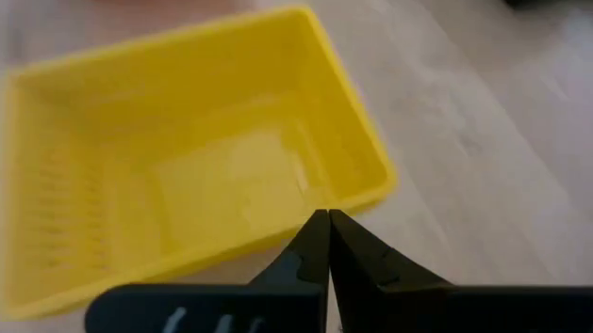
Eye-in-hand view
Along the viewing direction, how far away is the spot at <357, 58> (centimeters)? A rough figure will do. 23 centimeters
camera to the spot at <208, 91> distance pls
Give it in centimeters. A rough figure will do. 18 centimeters
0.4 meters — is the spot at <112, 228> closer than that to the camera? Yep
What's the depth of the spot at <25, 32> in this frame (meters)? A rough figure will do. 0.23 meters
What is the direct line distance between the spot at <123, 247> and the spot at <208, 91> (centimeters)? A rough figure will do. 10 centimeters
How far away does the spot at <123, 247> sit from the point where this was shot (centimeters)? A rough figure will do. 16 centimeters
